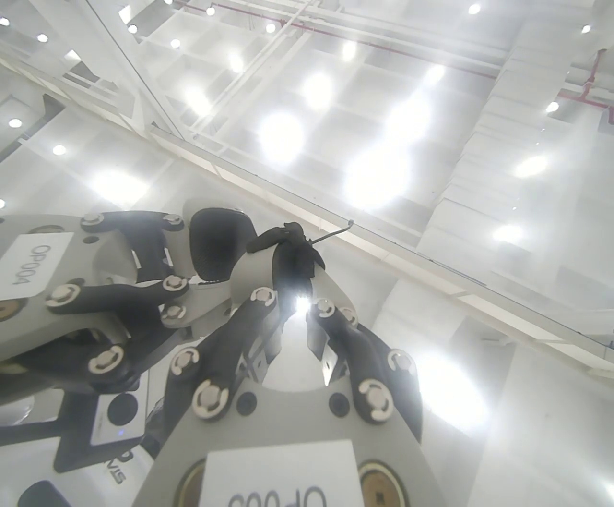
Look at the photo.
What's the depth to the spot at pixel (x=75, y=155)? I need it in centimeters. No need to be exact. approx. 437cm
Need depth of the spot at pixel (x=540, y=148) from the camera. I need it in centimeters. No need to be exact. approx. 276cm
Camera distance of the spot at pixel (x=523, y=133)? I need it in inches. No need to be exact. approx. 111in
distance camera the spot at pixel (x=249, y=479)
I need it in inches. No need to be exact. approx. 2in
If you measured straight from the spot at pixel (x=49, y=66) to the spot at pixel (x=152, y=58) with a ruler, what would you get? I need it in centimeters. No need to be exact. approx. 179cm
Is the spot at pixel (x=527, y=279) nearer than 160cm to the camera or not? no
